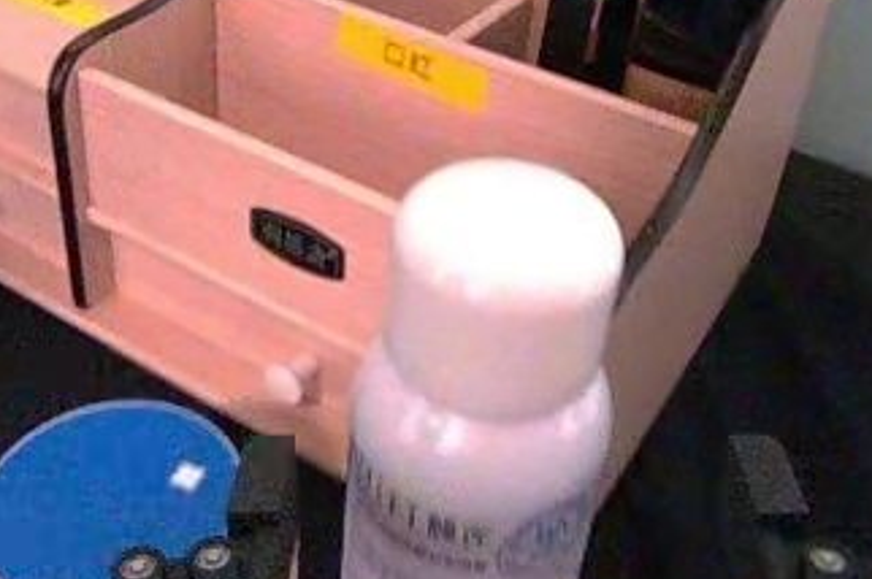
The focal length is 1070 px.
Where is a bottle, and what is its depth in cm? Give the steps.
Pixel: (483, 404)
Edges: (349, 430), (609, 447)
Size in pixels = sqrt((609 - 349)^2 + (447 - 430)^2) = 261 px
True size ≈ 4.2 cm
Depth = focal length * true size / size in pixels = 1070 * 4.2 / 261 = 17.2 cm
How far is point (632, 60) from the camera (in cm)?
29.1
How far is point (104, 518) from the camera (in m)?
0.215
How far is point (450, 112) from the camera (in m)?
0.304
